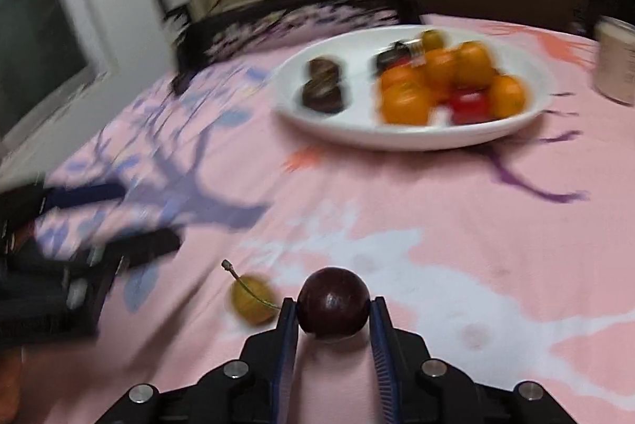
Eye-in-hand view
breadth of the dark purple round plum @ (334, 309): 1.1 in.
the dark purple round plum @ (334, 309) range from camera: 4.5 in.
